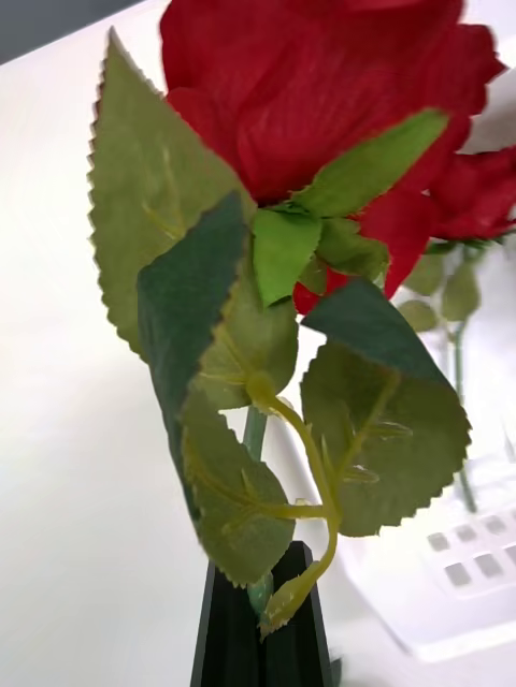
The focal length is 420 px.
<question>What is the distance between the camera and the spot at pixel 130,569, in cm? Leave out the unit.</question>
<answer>43.1</answer>
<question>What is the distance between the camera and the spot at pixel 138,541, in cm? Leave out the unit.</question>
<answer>42.5</answer>
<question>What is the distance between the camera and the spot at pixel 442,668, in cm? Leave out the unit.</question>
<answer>42.8</answer>
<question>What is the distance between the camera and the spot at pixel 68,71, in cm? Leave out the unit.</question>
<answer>36.1</answer>
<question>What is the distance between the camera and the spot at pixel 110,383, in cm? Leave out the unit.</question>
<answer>40.2</answer>
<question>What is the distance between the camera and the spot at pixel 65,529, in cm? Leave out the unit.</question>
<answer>42.8</answer>
